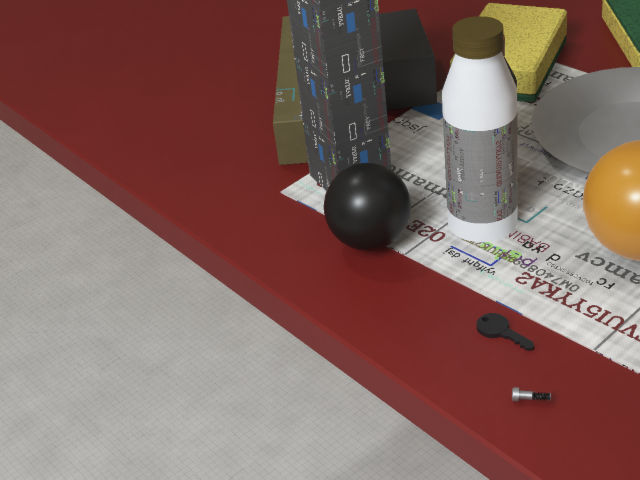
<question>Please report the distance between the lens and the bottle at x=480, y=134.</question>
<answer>70.1 cm.</answer>
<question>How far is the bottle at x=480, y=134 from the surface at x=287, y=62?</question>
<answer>24.3 cm.</answer>
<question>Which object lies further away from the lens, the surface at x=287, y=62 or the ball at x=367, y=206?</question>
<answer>The surface at x=287, y=62.</answer>
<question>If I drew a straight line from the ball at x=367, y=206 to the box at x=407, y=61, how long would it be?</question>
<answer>19.4 cm.</answer>
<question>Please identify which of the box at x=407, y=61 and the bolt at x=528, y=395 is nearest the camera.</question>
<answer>The bolt.</answer>
